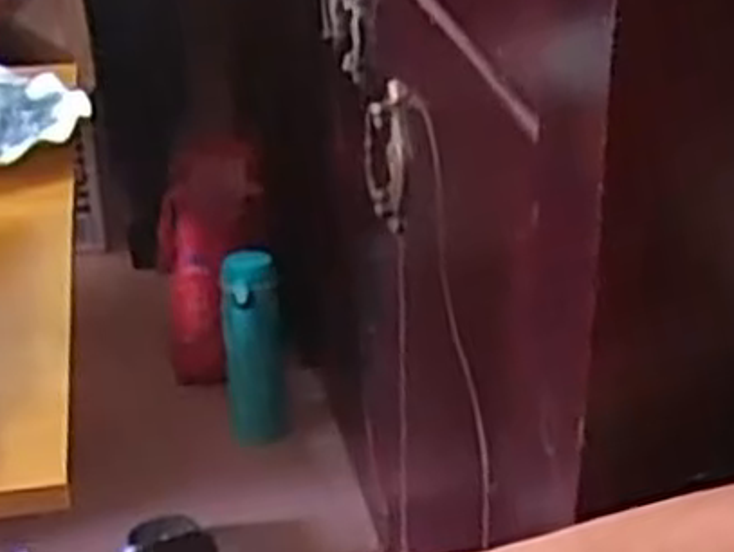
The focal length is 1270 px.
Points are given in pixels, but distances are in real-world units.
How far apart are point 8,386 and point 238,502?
2.494 feet

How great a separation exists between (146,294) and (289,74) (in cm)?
30.4

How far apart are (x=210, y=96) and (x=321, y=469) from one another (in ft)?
1.50

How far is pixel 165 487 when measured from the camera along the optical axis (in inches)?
56.10

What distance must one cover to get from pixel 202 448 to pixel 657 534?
1.08 metres

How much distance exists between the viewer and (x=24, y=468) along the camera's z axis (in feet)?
1.90

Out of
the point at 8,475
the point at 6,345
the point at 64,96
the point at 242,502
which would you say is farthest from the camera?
the point at 242,502

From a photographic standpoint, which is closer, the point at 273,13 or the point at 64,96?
the point at 64,96

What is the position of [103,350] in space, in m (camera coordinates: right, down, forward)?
(-0.296, 0.085, 1.432)

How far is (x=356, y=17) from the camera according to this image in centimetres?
105.0

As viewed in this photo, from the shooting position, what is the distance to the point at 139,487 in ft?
4.67

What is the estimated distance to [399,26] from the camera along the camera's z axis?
106.8cm

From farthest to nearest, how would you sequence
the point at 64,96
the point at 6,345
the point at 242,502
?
the point at 242,502 > the point at 64,96 > the point at 6,345

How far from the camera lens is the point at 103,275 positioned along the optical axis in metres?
1.44

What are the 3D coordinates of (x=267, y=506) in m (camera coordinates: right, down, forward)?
(-0.109, 0.253, 1.384)

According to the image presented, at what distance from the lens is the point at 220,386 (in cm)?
146.9

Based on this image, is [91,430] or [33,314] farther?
[91,430]

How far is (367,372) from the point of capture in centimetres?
141.1

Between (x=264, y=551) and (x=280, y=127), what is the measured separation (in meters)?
0.50

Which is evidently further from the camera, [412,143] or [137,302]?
[137,302]

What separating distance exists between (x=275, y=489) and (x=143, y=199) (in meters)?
0.38

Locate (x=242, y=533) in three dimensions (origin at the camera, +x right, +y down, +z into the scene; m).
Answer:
(-0.135, 0.279, 1.363)

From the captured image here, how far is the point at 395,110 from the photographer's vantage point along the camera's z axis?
705 mm
